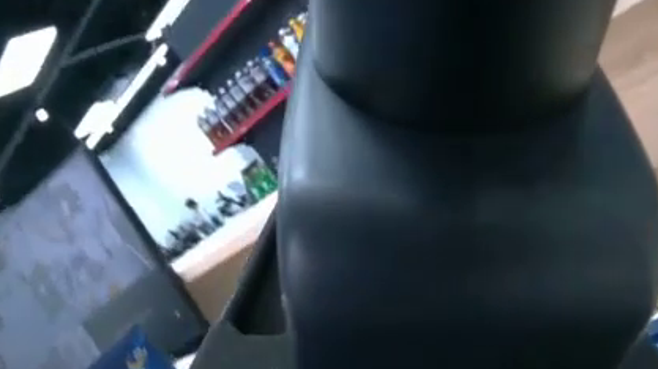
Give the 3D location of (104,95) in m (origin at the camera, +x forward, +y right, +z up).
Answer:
(4.246, -1.747, 0.700)

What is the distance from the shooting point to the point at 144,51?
3.996m

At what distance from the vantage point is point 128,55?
405.2 cm

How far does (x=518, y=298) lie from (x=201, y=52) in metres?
2.133

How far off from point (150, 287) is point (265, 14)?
1541 millimetres

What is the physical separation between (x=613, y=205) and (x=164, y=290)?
2.097ft

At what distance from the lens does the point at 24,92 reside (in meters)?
3.697

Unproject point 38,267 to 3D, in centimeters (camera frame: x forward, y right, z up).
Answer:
(68.7, -36.7, -10.6)

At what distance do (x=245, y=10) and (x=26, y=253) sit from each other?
4.662 feet

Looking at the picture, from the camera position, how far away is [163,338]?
2.123 feet

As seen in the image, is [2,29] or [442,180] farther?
[2,29]

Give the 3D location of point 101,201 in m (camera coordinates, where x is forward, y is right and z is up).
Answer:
(0.642, -0.269, -0.020)

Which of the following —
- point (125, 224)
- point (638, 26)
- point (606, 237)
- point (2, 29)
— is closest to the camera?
point (606, 237)

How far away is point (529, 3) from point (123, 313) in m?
0.694

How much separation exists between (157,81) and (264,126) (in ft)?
7.009

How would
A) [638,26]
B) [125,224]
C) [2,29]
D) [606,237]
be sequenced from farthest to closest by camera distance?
[2,29]
[125,224]
[638,26]
[606,237]

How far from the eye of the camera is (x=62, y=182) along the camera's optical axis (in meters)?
0.660

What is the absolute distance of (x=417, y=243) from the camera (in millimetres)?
47

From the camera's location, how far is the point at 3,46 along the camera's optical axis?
3231mm

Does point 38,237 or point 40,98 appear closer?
point 38,237

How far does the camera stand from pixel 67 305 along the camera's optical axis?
26.97 inches

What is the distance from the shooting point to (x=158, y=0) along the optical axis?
3676 millimetres

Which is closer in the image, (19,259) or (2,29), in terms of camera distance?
(19,259)
